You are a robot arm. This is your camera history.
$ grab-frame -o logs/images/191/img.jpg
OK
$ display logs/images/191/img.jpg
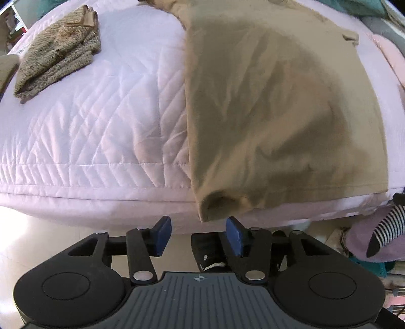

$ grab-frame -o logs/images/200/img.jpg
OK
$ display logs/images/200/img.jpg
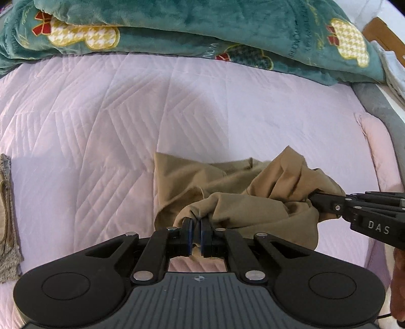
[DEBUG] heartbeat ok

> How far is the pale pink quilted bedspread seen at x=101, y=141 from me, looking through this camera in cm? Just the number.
30.1
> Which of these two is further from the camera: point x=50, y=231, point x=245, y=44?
point x=245, y=44
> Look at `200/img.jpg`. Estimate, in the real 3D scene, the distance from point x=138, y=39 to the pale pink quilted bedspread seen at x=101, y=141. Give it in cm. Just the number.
26.6
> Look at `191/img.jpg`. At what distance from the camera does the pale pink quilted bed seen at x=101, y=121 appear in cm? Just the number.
22.0
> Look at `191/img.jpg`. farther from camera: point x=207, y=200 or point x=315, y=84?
point x=315, y=84
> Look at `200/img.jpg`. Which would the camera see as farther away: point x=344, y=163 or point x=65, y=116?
point x=344, y=163
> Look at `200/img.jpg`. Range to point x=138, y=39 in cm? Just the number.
34.3
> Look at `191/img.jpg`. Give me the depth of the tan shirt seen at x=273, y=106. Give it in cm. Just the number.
22.8
